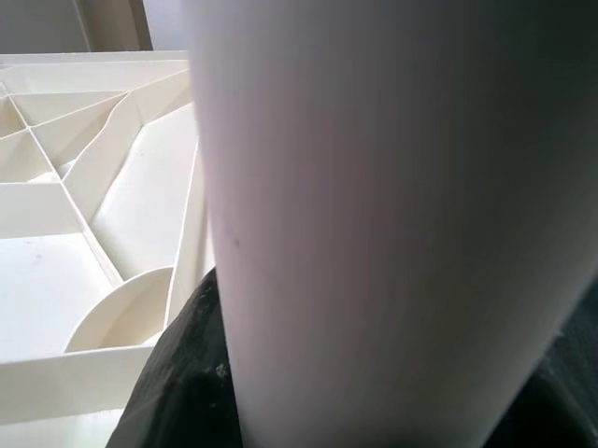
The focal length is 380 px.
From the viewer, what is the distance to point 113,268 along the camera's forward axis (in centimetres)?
16.6

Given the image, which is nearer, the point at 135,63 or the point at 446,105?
the point at 446,105

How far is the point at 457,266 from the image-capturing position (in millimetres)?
46

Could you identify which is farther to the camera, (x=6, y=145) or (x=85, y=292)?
(x=6, y=145)

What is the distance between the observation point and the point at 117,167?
265 mm

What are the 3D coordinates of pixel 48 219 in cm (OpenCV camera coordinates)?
(-13.9, 0.1, 20.7)

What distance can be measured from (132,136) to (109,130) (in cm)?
2.0

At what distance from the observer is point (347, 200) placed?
0.144 feet

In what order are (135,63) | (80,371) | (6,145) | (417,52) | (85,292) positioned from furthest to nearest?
1. (135,63)
2. (6,145)
3. (85,292)
4. (80,371)
5. (417,52)

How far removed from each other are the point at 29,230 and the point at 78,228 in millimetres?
26

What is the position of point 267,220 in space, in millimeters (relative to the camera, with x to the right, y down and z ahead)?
(-4, 0, 48)

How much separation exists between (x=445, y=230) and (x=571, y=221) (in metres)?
0.018

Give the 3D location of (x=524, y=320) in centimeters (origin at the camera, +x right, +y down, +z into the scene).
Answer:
(3.3, 1.5, 5.5)

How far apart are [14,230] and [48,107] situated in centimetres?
18.3

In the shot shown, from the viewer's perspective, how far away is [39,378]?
11.5cm

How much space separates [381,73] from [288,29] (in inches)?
0.42

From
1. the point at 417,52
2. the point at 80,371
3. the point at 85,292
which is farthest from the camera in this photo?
the point at 85,292

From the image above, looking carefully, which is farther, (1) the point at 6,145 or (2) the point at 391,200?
(1) the point at 6,145

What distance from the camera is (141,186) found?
0.798 ft

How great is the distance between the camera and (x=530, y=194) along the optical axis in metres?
0.043

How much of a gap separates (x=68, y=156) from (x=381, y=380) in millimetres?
292

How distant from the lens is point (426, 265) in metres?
0.046

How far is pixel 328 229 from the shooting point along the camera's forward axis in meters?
0.046
